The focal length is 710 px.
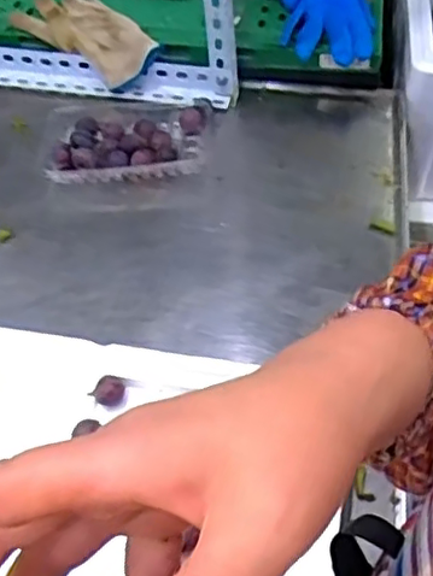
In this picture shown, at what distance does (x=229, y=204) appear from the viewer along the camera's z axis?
72.2 cm

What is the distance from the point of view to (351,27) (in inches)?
31.30

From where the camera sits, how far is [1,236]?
715 millimetres

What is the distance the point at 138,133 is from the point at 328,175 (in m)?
0.21

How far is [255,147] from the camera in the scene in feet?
2.55

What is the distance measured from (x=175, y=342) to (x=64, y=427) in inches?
4.88

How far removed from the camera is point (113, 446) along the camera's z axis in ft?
0.70

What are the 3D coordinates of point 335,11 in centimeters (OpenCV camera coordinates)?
(13.5, -31.3, 79.7)

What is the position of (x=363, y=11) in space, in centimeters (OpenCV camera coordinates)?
(16.8, -31.6, 80.5)

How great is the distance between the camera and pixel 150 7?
87.2cm

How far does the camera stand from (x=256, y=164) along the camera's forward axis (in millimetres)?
759

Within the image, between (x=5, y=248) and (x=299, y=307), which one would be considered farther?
(x=5, y=248)

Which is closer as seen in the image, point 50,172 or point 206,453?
point 206,453

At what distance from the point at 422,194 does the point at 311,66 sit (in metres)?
0.23

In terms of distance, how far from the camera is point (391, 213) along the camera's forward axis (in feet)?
2.31

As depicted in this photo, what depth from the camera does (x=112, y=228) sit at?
72.0 cm

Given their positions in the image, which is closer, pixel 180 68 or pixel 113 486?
pixel 113 486

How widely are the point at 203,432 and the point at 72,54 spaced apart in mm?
725

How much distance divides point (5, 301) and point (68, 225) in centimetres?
10.4

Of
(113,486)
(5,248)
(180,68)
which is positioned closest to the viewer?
(113,486)

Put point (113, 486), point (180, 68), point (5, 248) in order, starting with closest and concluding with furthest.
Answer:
1. point (113, 486)
2. point (5, 248)
3. point (180, 68)

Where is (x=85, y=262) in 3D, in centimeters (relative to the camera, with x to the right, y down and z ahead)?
(-12.8, -2.5, 69.5)

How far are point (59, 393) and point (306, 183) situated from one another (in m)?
0.33
